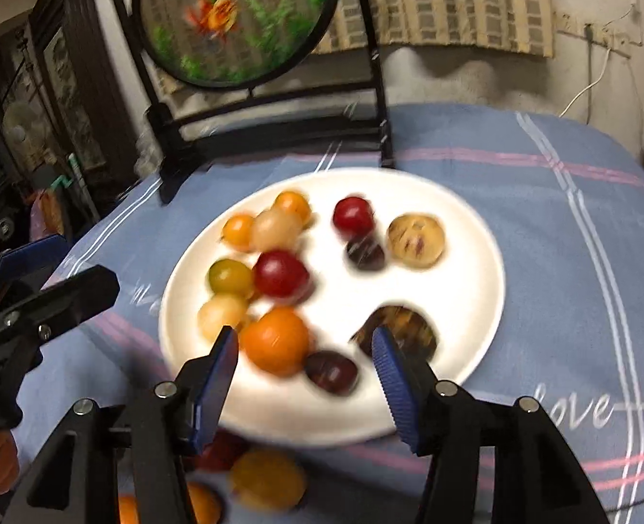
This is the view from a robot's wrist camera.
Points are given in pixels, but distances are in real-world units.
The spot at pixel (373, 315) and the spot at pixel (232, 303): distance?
9.1 cm

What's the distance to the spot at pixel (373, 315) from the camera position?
17.3 cm

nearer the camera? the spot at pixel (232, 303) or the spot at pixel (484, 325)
the spot at pixel (484, 325)

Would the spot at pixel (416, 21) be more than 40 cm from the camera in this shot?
yep

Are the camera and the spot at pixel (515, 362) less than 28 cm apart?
yep

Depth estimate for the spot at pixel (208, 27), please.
27.4 cm

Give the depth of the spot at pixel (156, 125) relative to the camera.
37.9 cm

